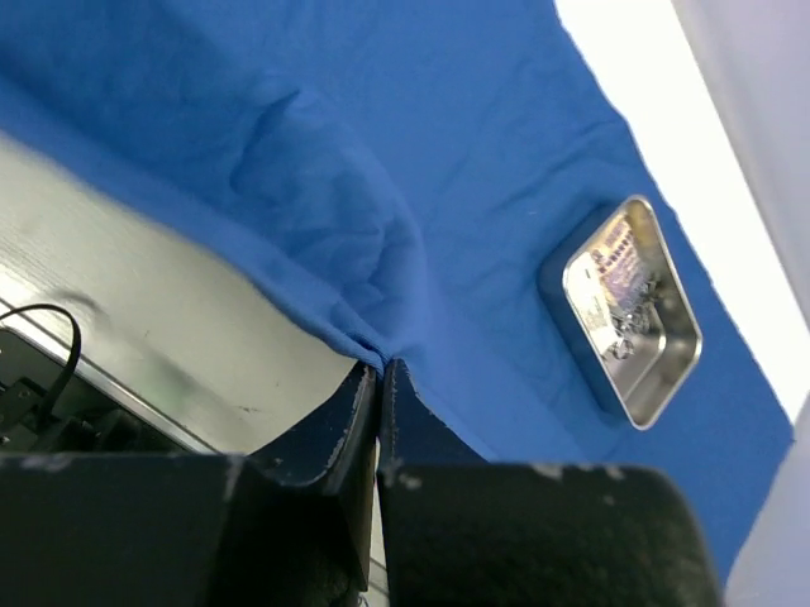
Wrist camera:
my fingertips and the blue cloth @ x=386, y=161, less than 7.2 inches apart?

no

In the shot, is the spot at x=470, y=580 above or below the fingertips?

below

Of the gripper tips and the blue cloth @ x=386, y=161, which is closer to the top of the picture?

the blue cloth @ x=386, y=161

